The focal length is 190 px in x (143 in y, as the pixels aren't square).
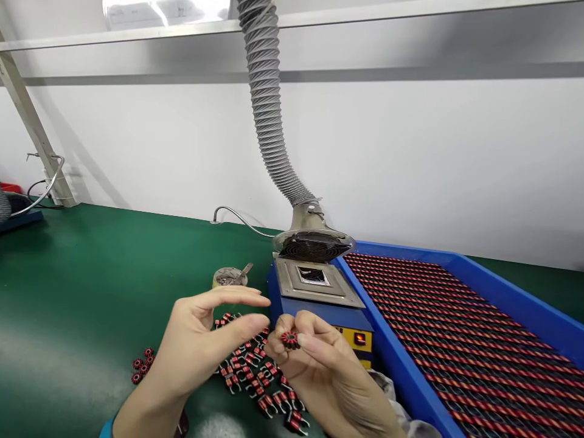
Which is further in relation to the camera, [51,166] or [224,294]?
[51,166]

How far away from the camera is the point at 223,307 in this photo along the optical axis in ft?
1.361

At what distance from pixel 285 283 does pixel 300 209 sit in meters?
0.279

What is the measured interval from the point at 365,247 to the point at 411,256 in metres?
0.142

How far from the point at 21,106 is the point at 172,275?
1.000 metres

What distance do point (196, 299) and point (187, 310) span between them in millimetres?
13

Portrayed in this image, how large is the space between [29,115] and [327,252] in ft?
3.677

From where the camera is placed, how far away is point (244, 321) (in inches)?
5.69

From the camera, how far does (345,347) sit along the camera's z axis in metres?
0.209

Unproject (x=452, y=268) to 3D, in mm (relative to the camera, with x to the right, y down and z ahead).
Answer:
(434, 196, 816)

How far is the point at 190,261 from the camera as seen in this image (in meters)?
0.743

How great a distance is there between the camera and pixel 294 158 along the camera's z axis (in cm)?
70.9

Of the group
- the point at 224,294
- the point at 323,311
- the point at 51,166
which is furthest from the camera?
the point at 51,166

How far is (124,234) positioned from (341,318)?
907 mm

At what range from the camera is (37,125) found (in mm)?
393

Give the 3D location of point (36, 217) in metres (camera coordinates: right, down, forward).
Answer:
(-0.983, -0.008, 0.433)

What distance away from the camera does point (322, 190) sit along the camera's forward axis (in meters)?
0.803

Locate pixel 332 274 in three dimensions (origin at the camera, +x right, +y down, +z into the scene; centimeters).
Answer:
(7.7, 16.2, 48.9)

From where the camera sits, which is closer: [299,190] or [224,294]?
[224,294]

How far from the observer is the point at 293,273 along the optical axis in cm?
45.3

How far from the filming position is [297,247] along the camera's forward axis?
1.628 feet

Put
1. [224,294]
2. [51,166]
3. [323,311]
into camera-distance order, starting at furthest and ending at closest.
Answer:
[51,166] → [323,311] → [224,294]
